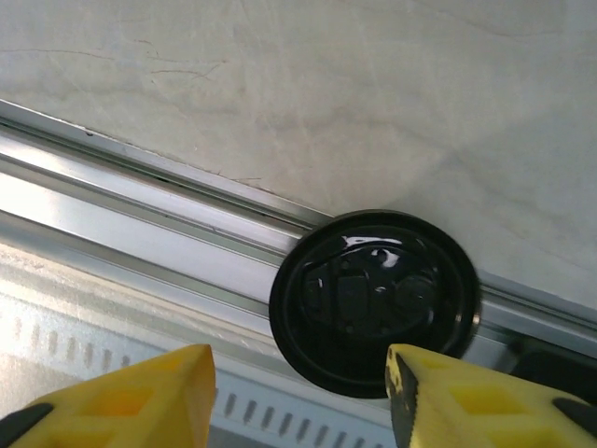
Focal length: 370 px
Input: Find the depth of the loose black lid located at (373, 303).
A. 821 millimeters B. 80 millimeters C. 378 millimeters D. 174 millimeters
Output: D. 174 millimeters
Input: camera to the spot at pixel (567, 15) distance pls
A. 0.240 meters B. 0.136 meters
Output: B. 0.136 meters
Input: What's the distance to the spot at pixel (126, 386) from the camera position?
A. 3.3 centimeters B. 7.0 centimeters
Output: B. 7.0 centimeters
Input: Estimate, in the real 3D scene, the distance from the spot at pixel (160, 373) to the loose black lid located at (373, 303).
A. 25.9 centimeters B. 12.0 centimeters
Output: B. 12.0 centimeters
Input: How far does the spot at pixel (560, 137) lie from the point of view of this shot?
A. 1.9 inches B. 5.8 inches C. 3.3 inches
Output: B. 5.8 inches
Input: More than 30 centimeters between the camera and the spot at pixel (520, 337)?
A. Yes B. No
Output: B. No
